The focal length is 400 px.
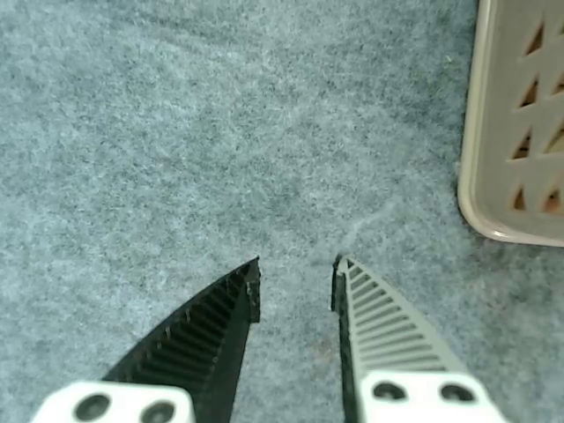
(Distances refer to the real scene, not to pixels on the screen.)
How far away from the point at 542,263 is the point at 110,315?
16.5 cm

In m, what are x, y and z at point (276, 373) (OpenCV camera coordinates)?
(-0.002, 0.061, 0.151)

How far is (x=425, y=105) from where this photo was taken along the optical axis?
5.85 inches

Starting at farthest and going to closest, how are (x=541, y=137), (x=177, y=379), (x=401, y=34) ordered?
(x=401, y=34)
(x=541, y=137)
(x=177, y=379)

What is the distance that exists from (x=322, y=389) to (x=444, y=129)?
107 millimetres

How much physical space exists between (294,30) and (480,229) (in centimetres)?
10.1

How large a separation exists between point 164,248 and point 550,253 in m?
0.146

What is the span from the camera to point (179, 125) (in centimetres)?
15.1

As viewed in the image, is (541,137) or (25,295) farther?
(25,295)

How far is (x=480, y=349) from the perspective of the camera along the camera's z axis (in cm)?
15.0

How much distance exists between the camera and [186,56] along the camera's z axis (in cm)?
15.0

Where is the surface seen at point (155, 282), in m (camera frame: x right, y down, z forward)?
(-0.048, 0.027, 0.153)

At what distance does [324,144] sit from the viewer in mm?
149

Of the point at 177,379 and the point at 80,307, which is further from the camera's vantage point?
the point at 80,307

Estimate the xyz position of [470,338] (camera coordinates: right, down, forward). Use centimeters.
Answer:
(7.1, 4.8, 15.0)

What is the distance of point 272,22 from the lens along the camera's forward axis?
149 millimetres

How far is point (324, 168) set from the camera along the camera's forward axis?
0.491 ft

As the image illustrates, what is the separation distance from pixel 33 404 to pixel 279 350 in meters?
0.099

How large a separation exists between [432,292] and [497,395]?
45 mm

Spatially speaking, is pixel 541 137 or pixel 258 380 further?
pixel 258 380

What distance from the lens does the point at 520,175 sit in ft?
0.381

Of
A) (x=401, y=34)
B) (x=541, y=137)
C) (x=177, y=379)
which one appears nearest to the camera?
(x=177, y=379)

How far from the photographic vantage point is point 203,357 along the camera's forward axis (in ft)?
0.293
